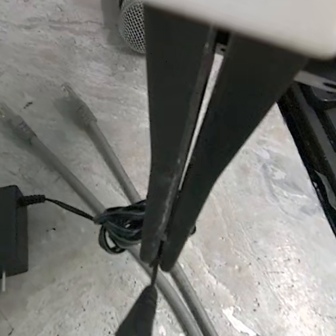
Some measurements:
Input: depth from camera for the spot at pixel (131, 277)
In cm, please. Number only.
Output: 30.1
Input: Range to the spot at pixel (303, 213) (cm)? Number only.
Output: 33.2
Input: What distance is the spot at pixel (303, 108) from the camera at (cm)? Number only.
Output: 38.6
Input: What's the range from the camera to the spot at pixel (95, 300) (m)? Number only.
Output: 0.292
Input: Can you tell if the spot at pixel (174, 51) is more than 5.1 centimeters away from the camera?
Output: Yes
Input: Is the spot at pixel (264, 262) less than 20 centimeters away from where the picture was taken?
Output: No
